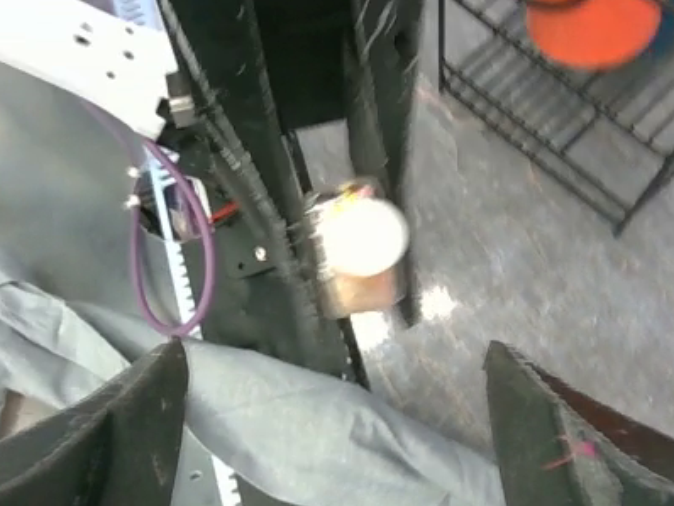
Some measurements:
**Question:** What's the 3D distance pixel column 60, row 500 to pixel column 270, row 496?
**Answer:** ~45.6 cm

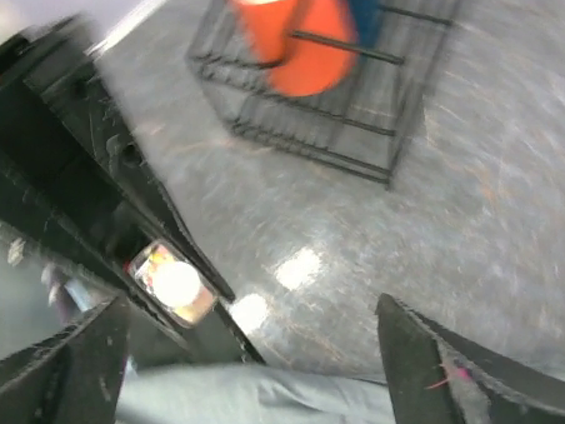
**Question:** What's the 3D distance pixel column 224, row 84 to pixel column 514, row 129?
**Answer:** ~34.1 cm

